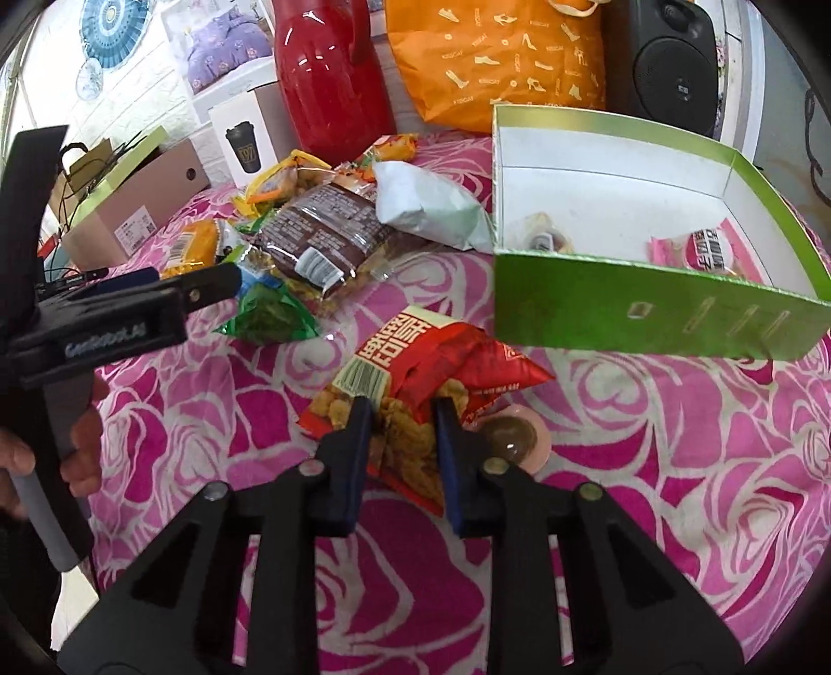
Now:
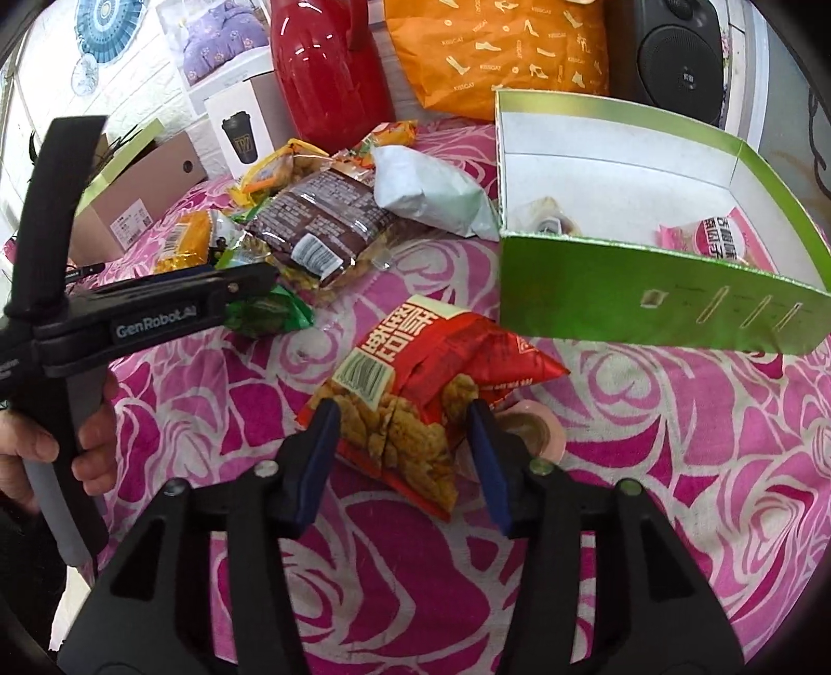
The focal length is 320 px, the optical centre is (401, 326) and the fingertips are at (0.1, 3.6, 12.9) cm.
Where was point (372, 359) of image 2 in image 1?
[370, 364]
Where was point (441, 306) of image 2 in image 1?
[434, 316]
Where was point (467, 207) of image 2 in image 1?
[465, 222]
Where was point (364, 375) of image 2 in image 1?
[365, 380]
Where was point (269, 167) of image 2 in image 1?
[273, 179]
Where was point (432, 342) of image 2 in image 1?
[425, 349]
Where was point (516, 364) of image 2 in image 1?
[503, 370]
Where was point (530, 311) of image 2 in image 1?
[522, 322]
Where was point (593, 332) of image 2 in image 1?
[585, 342]
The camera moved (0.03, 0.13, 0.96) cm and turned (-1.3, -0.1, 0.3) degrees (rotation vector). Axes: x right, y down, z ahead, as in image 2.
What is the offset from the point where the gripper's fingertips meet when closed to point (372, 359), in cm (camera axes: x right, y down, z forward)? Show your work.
In image 1: (370, 364)
Lens distortion: small
Without the rotation = (370, 364) rotated by (1.3, 0.1, -0.3) degrees = (371, 357)
Shift in y = 357 - 359 = -2 px, too small to triangulate
Estimated depth ~ 11.9 cm
Right of the camera = (x - centre x) * depth / focal length = (372 - 401) * 11.9 / 320 = -1.1 cm
Down from the camera = (y - centre y) * depth / focal length = (359 - 326) * 11.9 / 320 = 1.2 cm
Offset = (right, down, depth) - fingertips = (-1.1, 1.2, 11.9) - (0.1, 3.6, 12.9) = (-1.2, -2.4, -1.0) cm
Would the fingertips close on that exact spot? no
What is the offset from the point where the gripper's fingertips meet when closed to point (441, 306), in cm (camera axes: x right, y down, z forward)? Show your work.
In image 1: (434, 316)
Lens distortion: small
Without the rotation = (434, 316) rotated by (1.3, 0.1, -0.3) degrees = (435, 309)
Shift in x = 435 - 441 = -6 px, too small to triangulate
Estimated depth ~ 12.7 cm
Right of the camera = (x - centre x) * depth / focal length = (441 - 401) * 12.7 / 320 = 1.6 cm
Down from the camera = (y - centre y) * depth / focal length = (306 - 326) * 12.7 / 320 = -0.8 cm
Offset = (right, down, depth) - fingertips = (1.6, -0.8, 12.7) - (0.1, 3.6, 12.9) = (1.5, -4.4, -0.2) cm
Would the fingertips close on that exact spot? no
